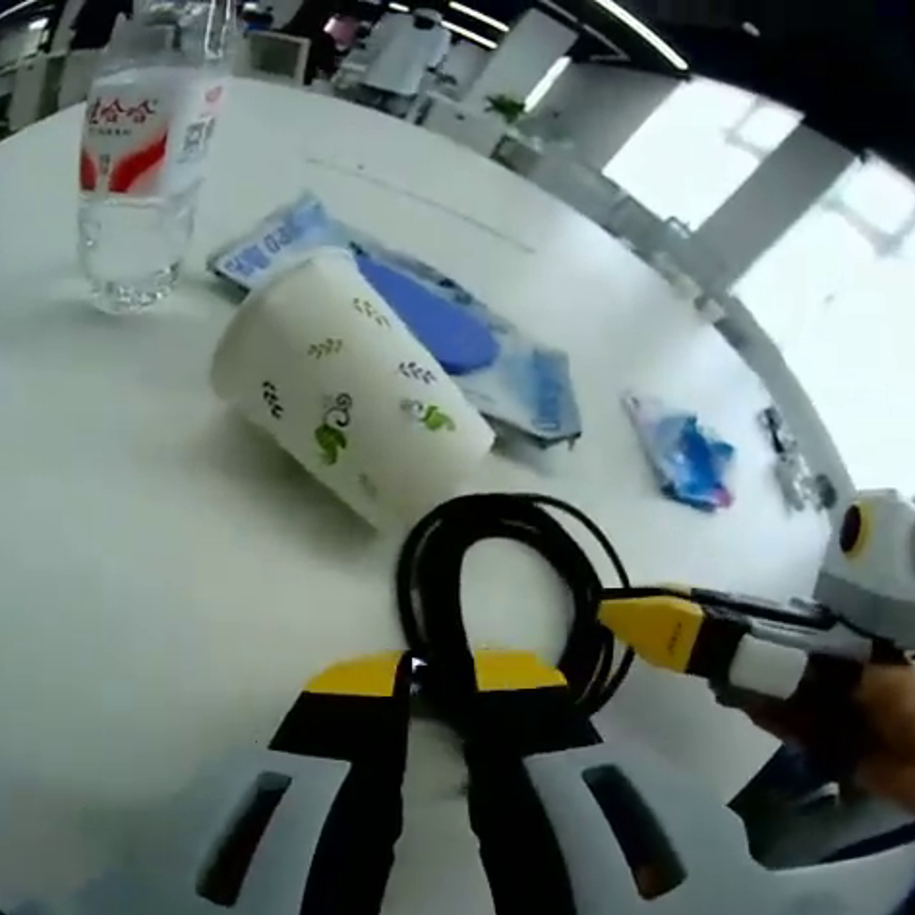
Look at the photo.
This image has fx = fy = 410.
- width across the paper cup located at (318, 362): 52 mm
- est. distance the blue lid located at (451, 333) to the paper cup located at (318, 362): 139 mm
- nearest pick (the paper cup located at (318, 362), the blue lid located at (451, 333)): The paper cup
